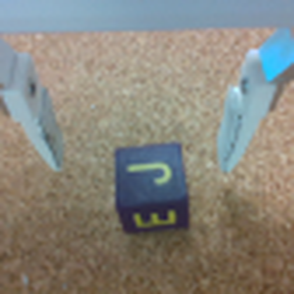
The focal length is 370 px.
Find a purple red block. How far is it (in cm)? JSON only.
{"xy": [152, 190], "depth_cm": 18.3}
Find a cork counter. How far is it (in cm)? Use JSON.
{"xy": [148, 61], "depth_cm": 28.3}
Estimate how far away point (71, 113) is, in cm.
26.0
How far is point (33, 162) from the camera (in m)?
0.240
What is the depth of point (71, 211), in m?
0.219
